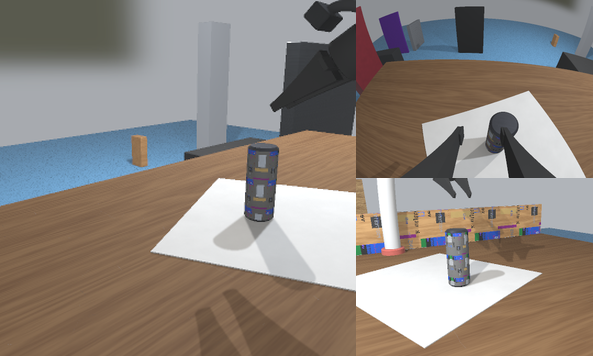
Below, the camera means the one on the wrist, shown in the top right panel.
Query: With a tolerance of 2.1 centimetres, is the gripper pointed at the can? Reply YES or NO.
Result: NO
Query: After going 20 centimetres forward, am I still short of the can? Reply YES or NO.
Result: NO
